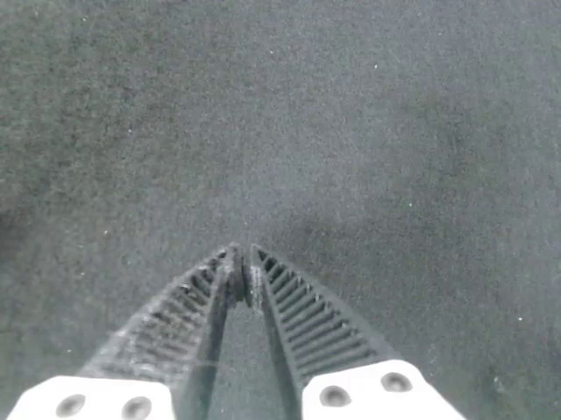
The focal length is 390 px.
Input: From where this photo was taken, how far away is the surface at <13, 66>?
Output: 16cm
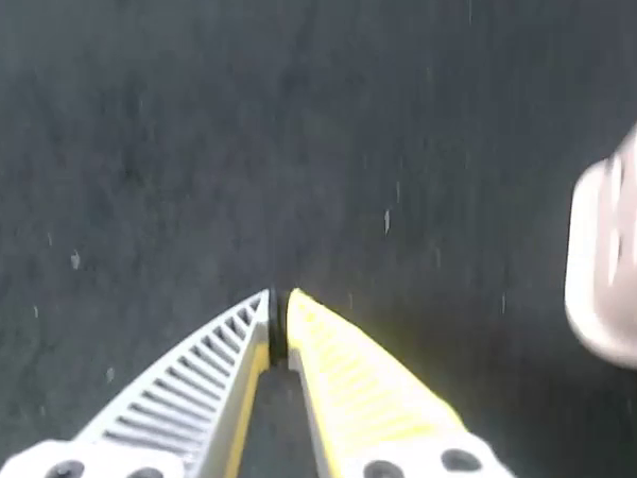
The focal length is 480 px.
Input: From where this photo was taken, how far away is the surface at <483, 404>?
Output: 15cm
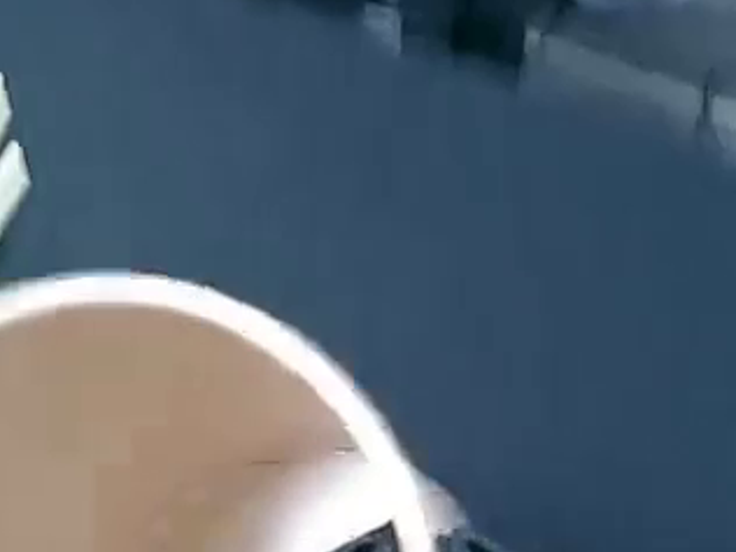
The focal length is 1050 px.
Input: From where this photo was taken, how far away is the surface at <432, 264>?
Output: 47cm
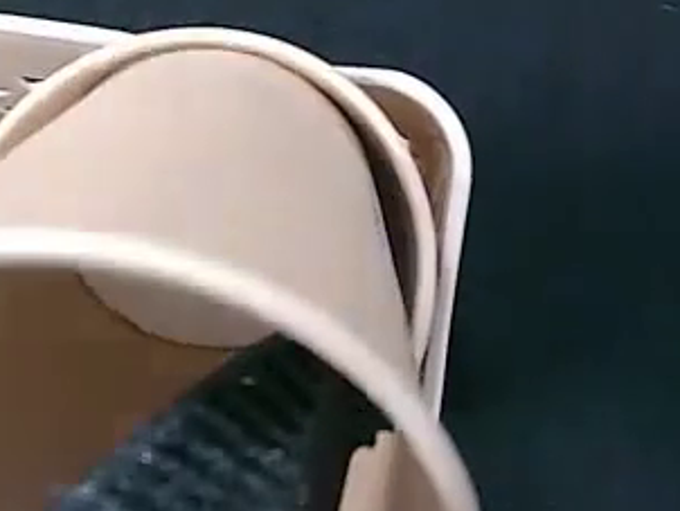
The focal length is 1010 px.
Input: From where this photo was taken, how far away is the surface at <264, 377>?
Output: 11cm
